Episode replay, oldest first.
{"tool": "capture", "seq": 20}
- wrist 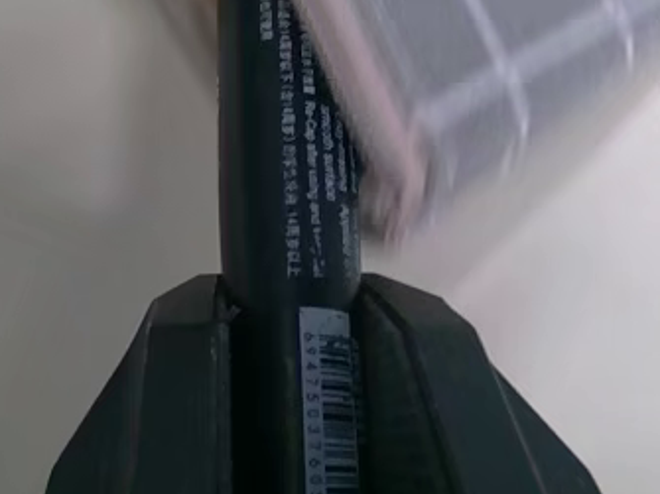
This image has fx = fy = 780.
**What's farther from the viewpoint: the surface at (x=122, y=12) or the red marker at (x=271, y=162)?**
the surface at (x=122, y=12)

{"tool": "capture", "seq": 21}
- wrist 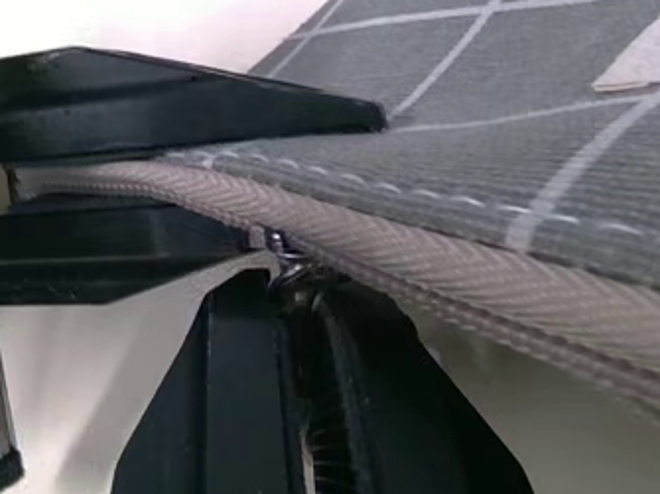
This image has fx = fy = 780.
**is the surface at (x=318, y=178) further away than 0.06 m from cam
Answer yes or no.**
yes

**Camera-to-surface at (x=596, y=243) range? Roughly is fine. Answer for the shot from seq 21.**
0.06 m

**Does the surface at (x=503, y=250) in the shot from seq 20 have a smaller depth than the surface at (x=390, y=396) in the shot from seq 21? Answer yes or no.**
no

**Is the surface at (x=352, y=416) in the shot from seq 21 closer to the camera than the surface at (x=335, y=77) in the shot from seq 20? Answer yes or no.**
yes

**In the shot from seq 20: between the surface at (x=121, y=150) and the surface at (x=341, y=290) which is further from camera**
the surface at (x=121, y=150)

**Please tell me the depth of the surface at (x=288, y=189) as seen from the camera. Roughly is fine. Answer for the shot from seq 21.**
0.08 m

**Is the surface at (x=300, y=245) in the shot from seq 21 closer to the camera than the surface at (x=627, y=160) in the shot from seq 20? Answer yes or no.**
yes

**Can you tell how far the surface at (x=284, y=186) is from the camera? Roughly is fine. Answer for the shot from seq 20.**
0.09 m

